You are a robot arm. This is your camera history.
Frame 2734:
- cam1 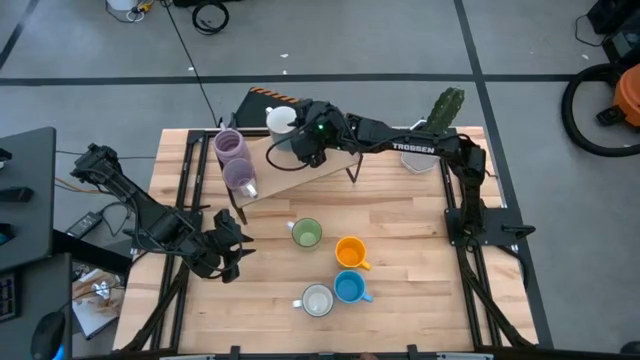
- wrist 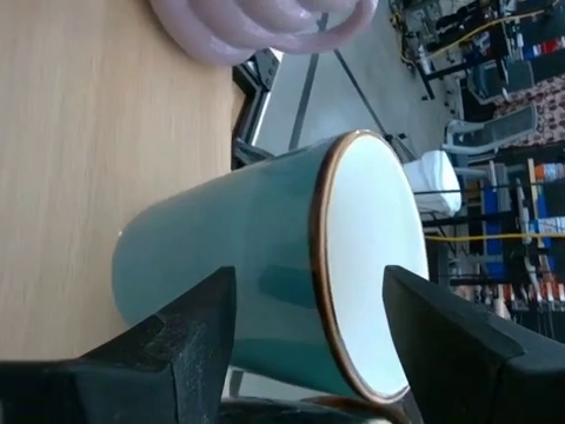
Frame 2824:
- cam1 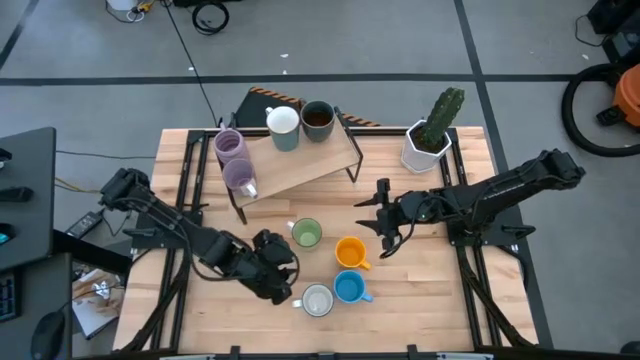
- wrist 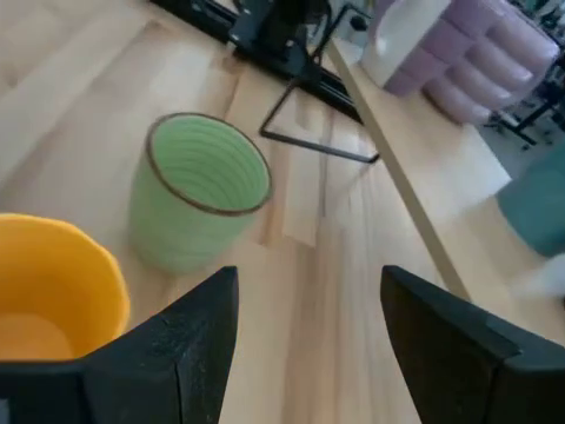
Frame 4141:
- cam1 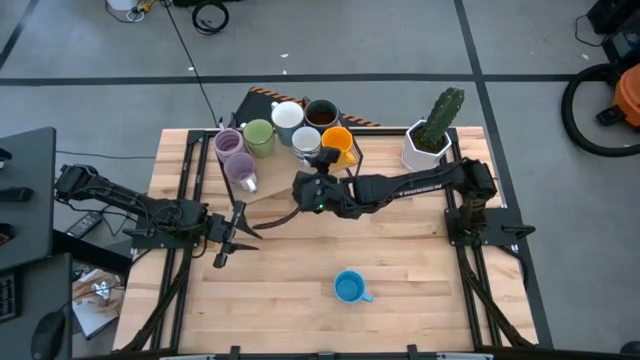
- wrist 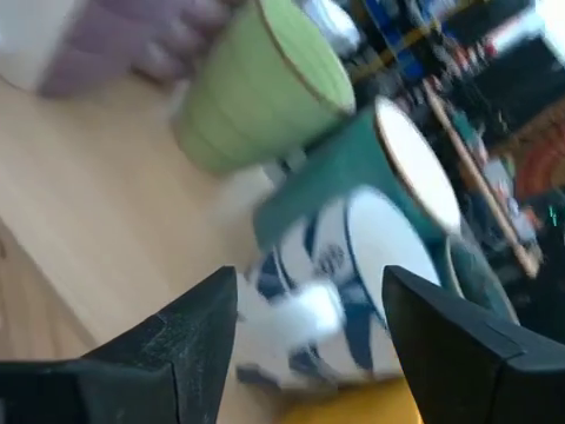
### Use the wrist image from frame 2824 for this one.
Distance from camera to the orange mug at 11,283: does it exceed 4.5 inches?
Yes.

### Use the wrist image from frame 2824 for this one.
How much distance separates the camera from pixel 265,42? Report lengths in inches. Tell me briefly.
I'd estimate 22.4 inches.

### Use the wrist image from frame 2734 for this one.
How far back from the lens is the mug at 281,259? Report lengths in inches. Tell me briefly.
It's roughly 4.3 inches from the lens.

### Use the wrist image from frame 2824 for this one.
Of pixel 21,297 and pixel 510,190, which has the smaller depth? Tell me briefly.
Going with pixel 21,297.

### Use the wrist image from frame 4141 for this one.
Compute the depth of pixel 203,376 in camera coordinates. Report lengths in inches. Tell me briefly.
Pixel 203,376 sits about 2.8 inches away.

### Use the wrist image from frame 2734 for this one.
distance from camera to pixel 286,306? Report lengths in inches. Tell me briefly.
Its depth is about 4.3 inches.

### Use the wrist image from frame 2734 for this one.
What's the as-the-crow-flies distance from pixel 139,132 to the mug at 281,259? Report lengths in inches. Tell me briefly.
I get 5.0 inches.

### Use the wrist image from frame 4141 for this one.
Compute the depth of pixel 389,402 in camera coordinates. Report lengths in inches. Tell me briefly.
Approximately 6.4 inches.

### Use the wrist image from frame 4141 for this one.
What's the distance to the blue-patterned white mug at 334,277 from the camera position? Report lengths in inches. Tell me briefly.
About 5.9 inches.

